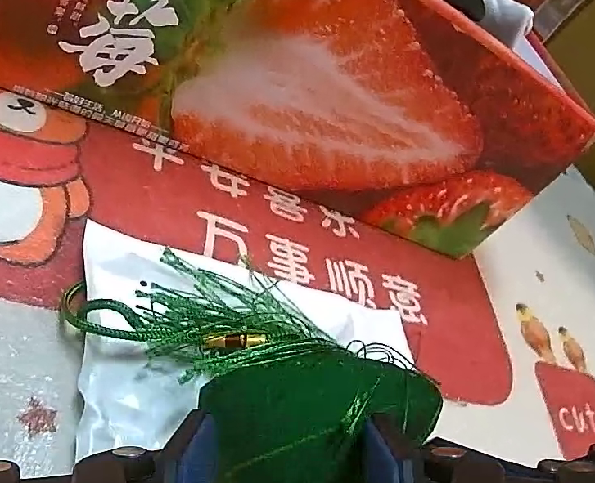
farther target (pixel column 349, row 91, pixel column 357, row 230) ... Pixel column 357, row 230
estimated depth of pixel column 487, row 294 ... 36.7 cm
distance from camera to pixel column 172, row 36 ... 22.9 cm
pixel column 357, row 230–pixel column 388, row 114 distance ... 7.2 cm
